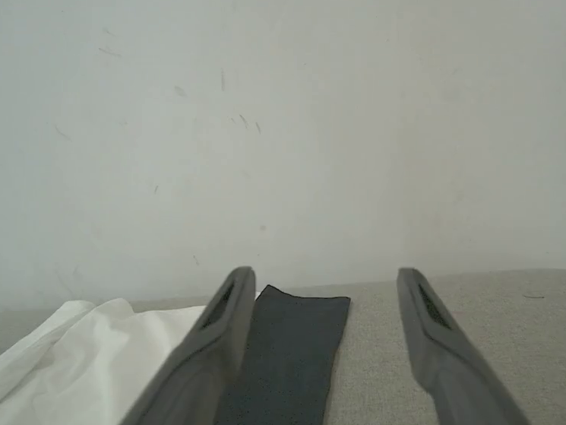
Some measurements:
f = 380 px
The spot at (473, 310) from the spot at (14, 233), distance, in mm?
722 millimetres
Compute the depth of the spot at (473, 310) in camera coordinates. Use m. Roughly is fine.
0.36 metres
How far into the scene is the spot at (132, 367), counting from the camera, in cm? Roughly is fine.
35 centimetres
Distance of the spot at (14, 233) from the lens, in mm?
679 millimetres
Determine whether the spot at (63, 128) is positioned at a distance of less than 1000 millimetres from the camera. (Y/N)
Y
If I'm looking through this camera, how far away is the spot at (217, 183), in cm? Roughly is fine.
58 centimetres
